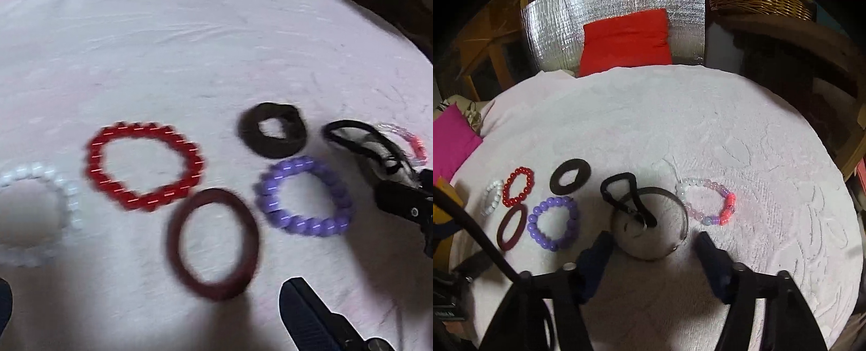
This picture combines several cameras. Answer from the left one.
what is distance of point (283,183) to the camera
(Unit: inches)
Around 7 in.

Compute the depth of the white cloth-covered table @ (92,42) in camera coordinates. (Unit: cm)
25 cm, roughly.

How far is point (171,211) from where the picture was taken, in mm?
About 160 mm from the camera.

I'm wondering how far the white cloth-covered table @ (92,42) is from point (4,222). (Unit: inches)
Best guess: 7 in.

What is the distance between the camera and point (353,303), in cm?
Around 15 cm.

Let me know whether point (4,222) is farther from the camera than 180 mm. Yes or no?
No

